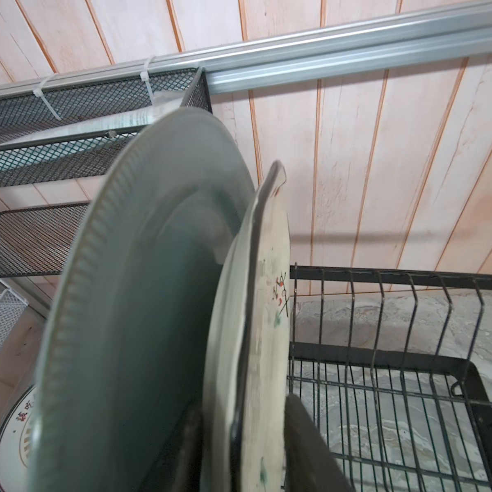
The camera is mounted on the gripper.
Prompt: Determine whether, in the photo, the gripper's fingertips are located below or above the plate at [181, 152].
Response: below

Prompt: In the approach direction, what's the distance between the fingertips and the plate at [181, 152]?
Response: ~4.3 cm

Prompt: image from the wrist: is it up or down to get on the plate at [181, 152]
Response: up

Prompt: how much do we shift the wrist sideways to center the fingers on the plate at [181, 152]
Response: 2.1 cm left

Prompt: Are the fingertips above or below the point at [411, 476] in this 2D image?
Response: above

